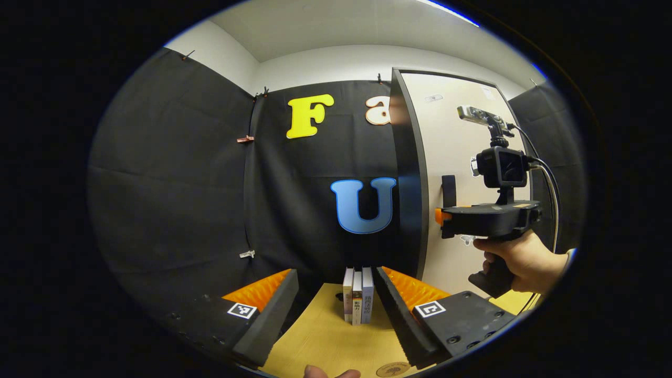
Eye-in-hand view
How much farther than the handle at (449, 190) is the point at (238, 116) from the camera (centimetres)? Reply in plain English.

The point at (238, 116) is farther from the camera than the handle at (449, 190) by 50.4 cm.

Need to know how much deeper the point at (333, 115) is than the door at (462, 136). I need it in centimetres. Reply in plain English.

The extra depth of the point at (333, 115) over the door at (462, 136) is 55.0 cm.

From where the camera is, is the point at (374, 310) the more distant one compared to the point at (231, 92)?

No

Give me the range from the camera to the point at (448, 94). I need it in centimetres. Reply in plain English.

Relative to the camera, the point at (448, 94) sits at a depth of 29.5 cm.

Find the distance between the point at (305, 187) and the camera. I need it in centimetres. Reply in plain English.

The point at (305, 187) is at a depth of 85.0 cm.

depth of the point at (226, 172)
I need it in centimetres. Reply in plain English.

The z-distance from the camera to the point at (226, 172) is 71.9 cm.

